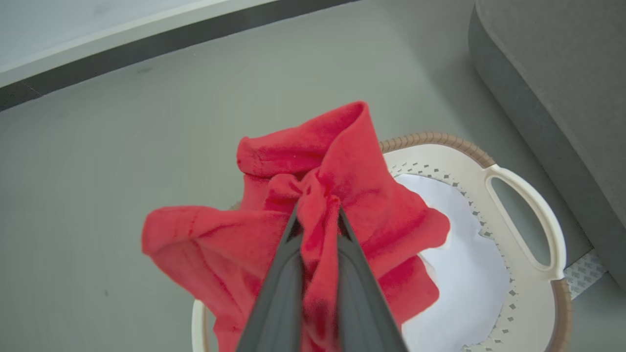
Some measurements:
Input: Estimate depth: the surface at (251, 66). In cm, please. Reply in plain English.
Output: The estimated depth of the surface at (251, 66) from the camera is 44.9 centimeters.
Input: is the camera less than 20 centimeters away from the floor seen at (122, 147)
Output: No.
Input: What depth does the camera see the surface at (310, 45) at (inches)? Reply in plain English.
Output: The estimated depth of the surface at (310, 45) from the camera is 18.5 inches.
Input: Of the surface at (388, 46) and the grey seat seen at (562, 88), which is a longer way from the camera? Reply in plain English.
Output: Of the pair the surface at (388, 46) and the grey seat seen at (562, 88), the one farther out is the surface at (388, 46).
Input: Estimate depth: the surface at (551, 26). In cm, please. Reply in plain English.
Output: The depth of the surface at (551, 26) is 25.6 centimeters.
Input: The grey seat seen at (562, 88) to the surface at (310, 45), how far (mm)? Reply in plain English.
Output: The vector from the grey seat seen at (562, 88) to the surface at (310, 45) has a length of 398 millimeters.
